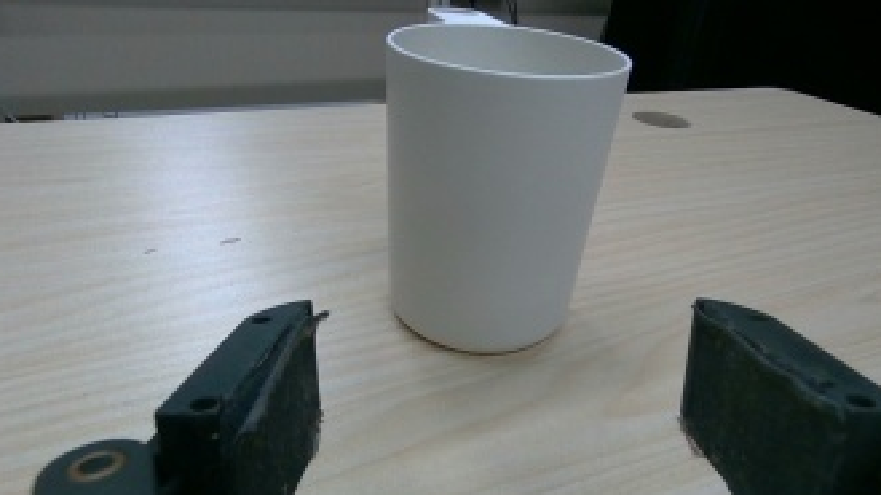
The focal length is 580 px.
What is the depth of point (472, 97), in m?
0.153
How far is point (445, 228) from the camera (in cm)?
18.0
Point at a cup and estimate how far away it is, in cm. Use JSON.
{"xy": [502, 177], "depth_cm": 16.5}
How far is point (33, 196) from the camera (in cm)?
28.4
